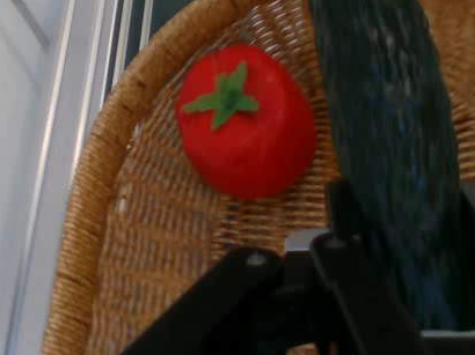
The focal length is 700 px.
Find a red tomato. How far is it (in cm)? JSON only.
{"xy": [243, 119], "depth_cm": 34.3}
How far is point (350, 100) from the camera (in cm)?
16.4
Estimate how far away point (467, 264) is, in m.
0.156
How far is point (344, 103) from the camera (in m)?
0.165
